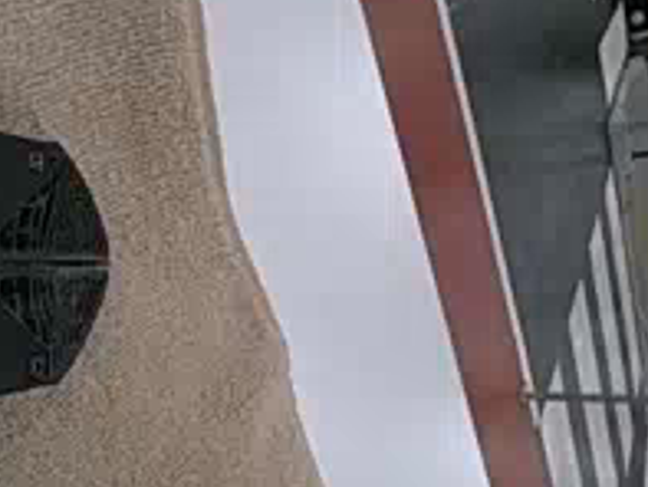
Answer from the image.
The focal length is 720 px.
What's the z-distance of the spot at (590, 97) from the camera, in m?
Roughly 5.718 metres.
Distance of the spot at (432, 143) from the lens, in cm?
Close to 266.6 centimetres.
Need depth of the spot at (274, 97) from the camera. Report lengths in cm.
33.2 centimetres from the camera.
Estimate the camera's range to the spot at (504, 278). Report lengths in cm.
The spot at (504, 278) sits about 335.5 centimetres away.
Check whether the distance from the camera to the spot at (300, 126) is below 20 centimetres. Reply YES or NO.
NO.
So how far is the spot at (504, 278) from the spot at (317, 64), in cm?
It comes to 312.4 centimetres.
